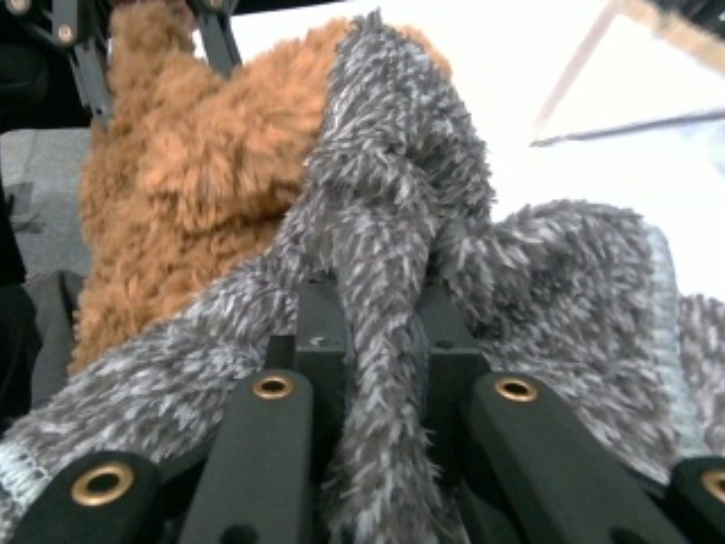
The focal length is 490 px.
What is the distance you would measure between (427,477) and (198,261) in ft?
0.36

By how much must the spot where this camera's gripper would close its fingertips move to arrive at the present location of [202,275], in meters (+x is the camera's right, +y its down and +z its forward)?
(-0.050, -0.007, 0.043)

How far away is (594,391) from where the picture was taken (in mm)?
95

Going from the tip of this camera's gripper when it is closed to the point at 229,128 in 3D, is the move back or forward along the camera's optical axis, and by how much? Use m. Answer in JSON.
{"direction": "forward", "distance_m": 0.041}

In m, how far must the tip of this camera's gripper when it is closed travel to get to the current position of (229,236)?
0.06

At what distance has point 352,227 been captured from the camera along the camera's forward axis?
9.5 cm

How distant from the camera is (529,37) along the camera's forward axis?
1.604ft

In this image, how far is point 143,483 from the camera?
0.178 ft

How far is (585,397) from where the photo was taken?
9.4cm

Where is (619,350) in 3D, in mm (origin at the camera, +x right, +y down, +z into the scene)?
(50, 15, 101)

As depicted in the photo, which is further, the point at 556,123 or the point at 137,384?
the point at 556,123

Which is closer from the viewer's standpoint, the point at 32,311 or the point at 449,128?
the point at 449,128

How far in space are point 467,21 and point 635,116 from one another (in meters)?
0.20

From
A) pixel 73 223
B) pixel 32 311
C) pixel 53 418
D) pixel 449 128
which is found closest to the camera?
pixel 53 418

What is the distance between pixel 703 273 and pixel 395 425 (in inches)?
11.34

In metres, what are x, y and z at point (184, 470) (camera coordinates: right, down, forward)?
(-0.024, 0.026, 0.063)

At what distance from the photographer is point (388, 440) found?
0.07 m

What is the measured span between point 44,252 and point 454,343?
1.41 metres

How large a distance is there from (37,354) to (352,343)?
35.1 cm

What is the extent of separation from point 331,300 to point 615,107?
398mm

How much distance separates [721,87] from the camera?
1.408 ft

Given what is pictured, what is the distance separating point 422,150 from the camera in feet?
0.34

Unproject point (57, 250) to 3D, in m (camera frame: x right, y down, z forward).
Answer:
(-0.798, -0.056, 1.213)

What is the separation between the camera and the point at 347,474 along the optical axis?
0.226 feet

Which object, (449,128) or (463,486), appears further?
(449,128)

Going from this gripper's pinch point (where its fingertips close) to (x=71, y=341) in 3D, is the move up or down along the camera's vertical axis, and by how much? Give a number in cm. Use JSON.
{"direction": "down", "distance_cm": 4.3}

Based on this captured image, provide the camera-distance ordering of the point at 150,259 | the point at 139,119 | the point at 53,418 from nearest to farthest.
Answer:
the point at 53,418
the point at 150,259
the point at 139,119
